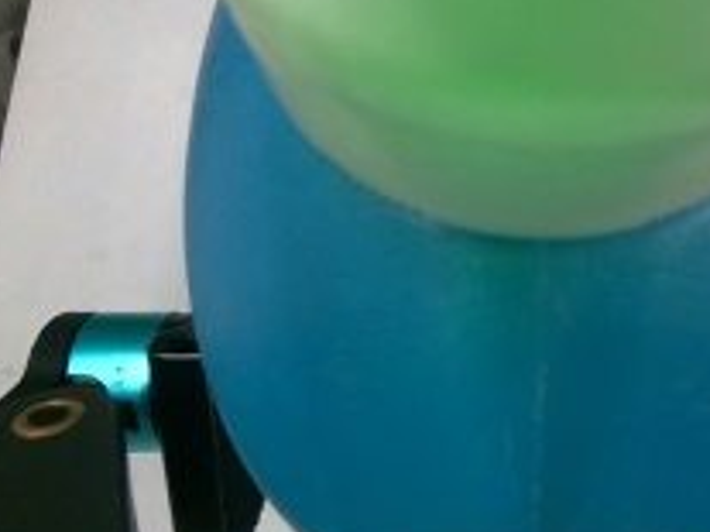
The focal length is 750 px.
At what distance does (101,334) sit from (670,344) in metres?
0.058

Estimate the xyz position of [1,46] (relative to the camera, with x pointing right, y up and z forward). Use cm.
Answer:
(-14.6, 9.2, 31.8)

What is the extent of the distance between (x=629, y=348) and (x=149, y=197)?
0.696 ft

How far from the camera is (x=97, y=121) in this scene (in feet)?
0.842

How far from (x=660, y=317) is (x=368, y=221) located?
0.022 meters

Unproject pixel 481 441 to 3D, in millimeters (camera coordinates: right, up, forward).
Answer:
(9, -13, 54)

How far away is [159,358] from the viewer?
0.078 m

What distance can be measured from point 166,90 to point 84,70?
1.28 inches

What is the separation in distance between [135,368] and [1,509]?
23 millimetres

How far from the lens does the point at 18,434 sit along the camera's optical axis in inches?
2.61

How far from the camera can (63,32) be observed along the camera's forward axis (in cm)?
27.1

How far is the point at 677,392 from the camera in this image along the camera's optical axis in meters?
0.052

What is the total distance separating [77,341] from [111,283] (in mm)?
161

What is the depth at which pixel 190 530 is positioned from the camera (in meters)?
0.084

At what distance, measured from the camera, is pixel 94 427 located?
67mm

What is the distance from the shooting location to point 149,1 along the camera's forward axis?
0.885 ft

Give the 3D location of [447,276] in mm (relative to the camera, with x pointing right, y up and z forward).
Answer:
(7, -1, 52)

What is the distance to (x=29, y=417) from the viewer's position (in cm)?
6.9
